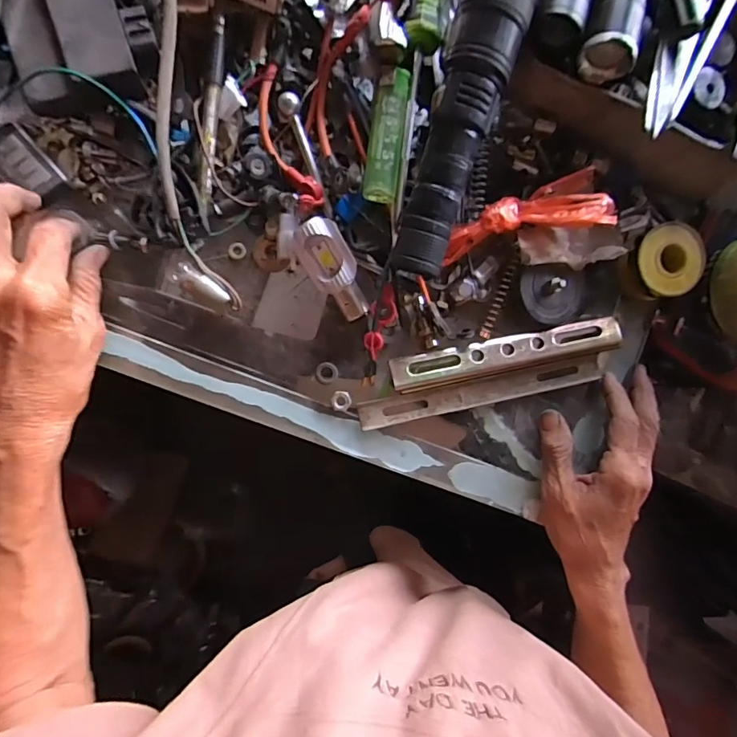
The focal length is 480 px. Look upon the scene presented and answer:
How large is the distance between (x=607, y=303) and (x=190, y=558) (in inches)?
40.97

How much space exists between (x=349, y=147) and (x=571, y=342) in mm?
214

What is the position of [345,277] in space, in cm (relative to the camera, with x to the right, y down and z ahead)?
(-1.4, -5.9, 33.1)

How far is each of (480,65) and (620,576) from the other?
361 millimetres

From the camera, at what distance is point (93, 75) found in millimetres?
308

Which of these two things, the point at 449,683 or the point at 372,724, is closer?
the point at 372,724

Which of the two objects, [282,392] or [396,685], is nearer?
[396,685]

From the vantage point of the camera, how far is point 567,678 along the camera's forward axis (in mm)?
277

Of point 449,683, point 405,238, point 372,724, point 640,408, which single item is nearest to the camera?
point 372,724

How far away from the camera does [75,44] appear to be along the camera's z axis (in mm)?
310

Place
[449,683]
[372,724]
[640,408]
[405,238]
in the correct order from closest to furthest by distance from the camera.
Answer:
1. [372,724]
2. [449,683]
3. [405,238]
4. [640,408]

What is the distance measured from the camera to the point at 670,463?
48.3 centimetres

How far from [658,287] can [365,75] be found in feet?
0.854

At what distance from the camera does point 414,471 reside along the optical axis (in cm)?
35.4

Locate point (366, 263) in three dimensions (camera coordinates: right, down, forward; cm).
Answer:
(0.0, -7.3, 35.0)

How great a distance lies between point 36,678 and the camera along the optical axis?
29.7cm

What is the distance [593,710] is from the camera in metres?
0.253

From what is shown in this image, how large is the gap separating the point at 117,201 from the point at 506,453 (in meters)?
0.330

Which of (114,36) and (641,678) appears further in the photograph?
(641,678)

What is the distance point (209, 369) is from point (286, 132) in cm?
17.2

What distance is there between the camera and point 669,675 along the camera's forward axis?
3.160ft

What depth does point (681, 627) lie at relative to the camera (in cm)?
100.8

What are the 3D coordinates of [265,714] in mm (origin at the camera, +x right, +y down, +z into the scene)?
(-51, 174, 228)
